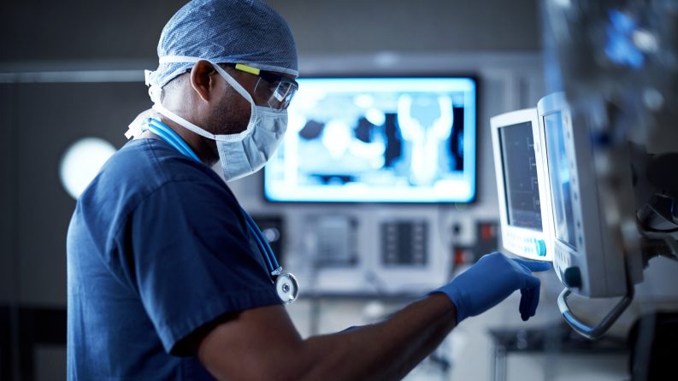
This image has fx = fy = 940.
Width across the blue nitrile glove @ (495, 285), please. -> roughly 0.11 metres
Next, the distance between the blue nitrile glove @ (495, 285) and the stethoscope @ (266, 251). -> That's roughly 0.34 metres.
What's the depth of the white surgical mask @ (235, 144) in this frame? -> Somewhere near 1.45 metres.
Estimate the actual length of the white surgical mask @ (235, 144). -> Best guess, 0.24 metres.
